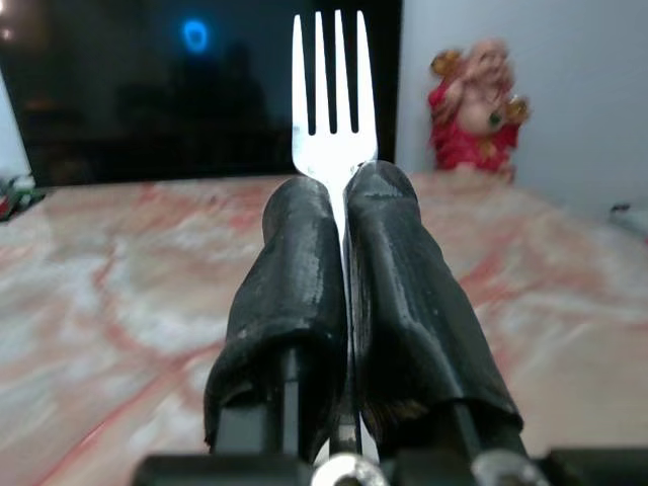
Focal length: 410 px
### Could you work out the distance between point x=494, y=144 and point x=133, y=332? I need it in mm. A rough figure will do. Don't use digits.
one thousand one hundred eighty millimetres

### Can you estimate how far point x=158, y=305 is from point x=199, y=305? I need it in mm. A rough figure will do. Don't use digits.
thirty-nine millimetres

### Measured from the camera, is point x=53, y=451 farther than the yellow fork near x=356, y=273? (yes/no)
yellow fork not found

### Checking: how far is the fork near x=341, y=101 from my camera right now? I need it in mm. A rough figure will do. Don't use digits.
one hundred fourteen millimetres

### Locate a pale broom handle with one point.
no pale broom handle in view

